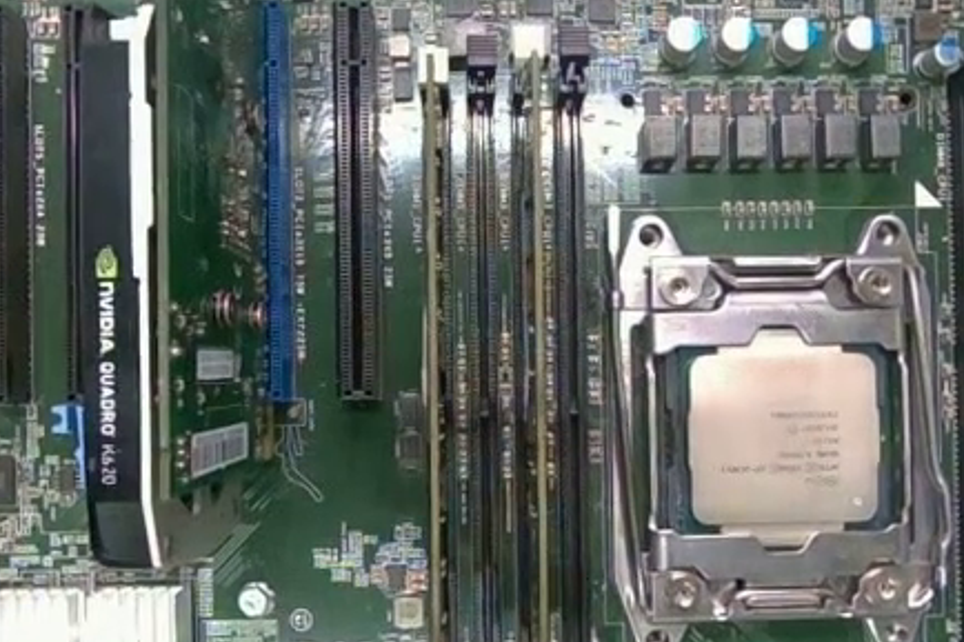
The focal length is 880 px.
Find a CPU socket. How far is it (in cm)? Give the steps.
Location: (776, 472)
Opposite edges: (780, 258), (780, 618)
Size in the image = 618 - 258 = 360 px
True size ≈ 8.2 cm
Distance from the camera = focal length × true size / size in the image = 880 × 8.2 / 360 = 20.0 cm
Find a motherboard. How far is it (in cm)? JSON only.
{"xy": [376, 265], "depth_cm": 20.2}
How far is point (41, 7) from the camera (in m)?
0.204
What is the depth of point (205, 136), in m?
0.151
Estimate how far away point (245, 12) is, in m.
0.178
